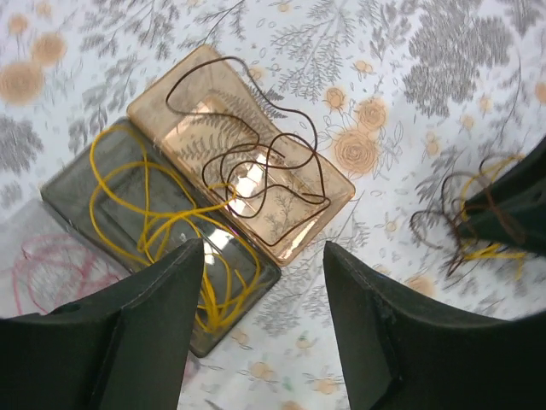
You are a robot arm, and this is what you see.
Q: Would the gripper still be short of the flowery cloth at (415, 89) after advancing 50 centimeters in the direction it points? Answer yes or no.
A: no
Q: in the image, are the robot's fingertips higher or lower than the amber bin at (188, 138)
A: lower
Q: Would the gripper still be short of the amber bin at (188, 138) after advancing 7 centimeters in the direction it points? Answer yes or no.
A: yes
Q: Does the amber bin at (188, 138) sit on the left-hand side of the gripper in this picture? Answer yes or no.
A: yes
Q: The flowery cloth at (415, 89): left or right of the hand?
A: right
